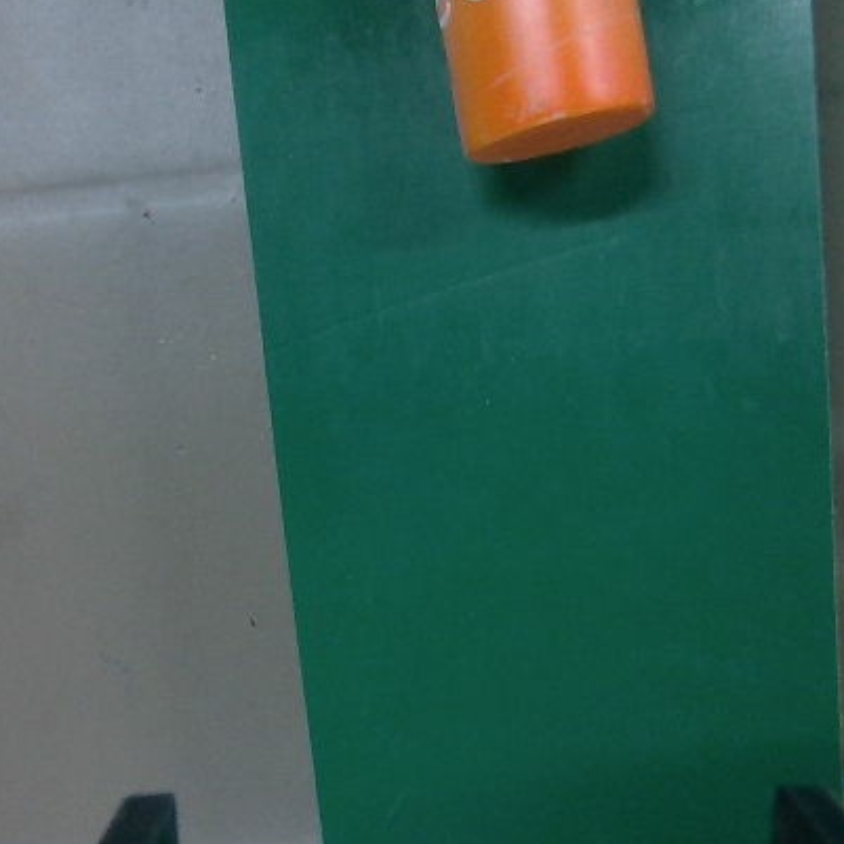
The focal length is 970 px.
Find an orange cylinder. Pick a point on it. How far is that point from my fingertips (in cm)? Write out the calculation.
Where the fingertips would meet: pixel (472, 820), depth ≈ 16.0 cm
Orange cylinder: pixel (546, 41), depth ≈ 21.4 cm
Forward = object depth - fingertip depth = 21.4 - 16.0 = 5.4 cm
Right of the fingertips ≈ 2.0 cm
Down from the fingertips ≈ -15.1 cm
Distance = √(forward² + right² + down²) = √(5.4² + 2.0² + (-15.1)²) = 16.2 cm
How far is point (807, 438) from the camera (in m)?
0.258
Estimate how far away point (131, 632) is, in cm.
35.4
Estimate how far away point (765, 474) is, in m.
0.260
